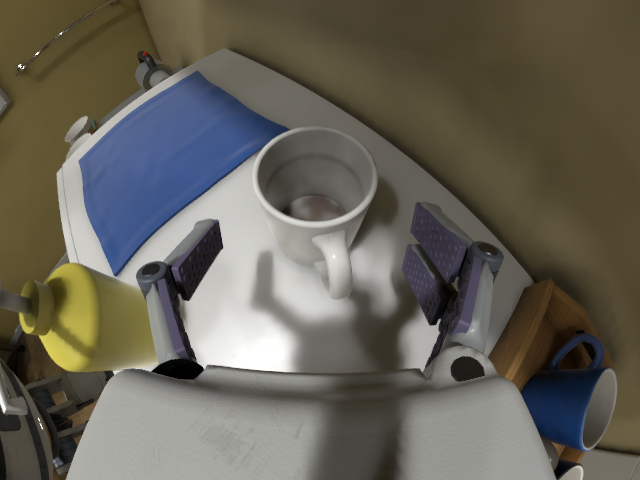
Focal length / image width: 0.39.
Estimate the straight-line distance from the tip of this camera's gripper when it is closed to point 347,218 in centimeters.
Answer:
2.3

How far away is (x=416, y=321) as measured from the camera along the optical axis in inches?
8.27

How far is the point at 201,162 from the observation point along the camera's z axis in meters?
0.262

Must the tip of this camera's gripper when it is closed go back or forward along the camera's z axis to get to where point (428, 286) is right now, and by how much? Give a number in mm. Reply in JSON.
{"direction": "back", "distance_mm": 22}

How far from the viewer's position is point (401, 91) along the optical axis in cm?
23.0

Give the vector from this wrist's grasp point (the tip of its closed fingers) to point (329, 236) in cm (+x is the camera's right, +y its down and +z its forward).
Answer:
(0.8, -0.3, 1.6)

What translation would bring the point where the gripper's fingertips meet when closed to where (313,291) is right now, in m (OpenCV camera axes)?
(-0.003, 0.045, 0.088)

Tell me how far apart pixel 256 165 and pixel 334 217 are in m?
0.106

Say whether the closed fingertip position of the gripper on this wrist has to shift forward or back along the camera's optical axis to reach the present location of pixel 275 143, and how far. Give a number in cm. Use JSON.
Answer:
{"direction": "forward", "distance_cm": 2.9}

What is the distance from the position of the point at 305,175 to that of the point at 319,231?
0.290ft

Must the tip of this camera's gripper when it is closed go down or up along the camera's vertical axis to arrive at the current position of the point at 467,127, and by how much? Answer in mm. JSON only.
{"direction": "up", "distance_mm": 112}

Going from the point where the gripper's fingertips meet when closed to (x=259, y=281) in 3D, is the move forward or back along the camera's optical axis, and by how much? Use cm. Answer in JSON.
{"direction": "forward", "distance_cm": 8.9}

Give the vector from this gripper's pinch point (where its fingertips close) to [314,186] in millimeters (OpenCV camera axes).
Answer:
(-3, -51, 100)

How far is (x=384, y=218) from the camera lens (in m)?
0.247

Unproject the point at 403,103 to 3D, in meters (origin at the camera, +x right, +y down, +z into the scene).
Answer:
(0.093, -0.153, 0.240)

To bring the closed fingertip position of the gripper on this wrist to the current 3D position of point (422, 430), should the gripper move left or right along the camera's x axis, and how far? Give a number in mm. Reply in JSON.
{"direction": "right", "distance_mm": 18}

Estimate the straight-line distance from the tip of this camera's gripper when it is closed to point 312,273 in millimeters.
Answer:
98

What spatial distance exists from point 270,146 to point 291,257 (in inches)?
3.69

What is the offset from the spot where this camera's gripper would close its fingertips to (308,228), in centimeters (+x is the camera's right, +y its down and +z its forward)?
(-0.4, -0.7, 0.8)

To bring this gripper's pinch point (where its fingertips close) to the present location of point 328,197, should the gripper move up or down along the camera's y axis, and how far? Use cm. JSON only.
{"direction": "up", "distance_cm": 4.2}
